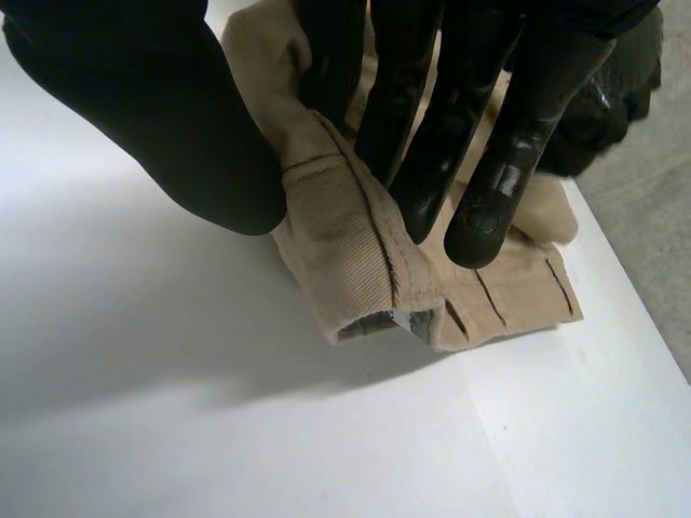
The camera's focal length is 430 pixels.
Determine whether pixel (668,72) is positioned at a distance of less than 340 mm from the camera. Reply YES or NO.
NO.
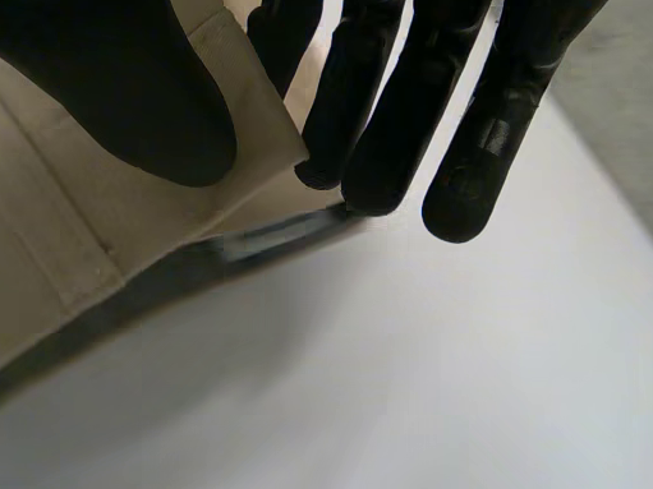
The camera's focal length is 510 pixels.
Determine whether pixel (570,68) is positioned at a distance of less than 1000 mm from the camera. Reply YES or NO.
YES.
